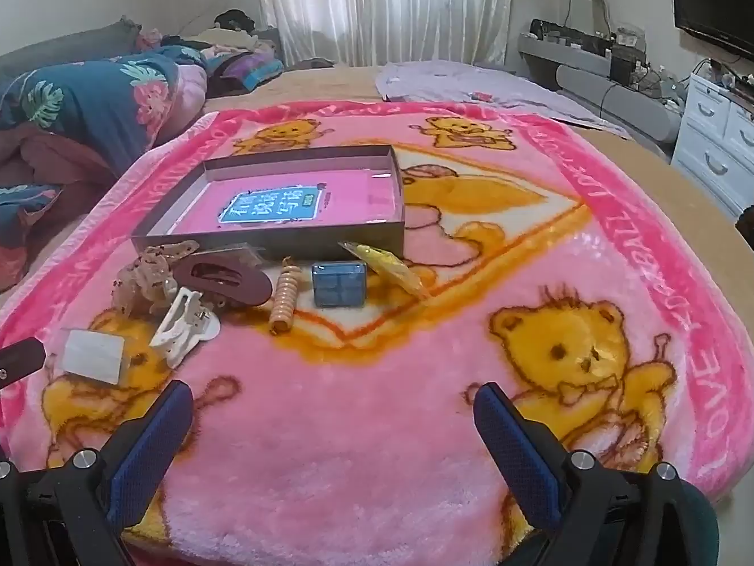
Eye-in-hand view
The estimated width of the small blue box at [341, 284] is 42 mm.
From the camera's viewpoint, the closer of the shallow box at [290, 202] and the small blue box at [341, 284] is the small blue box.
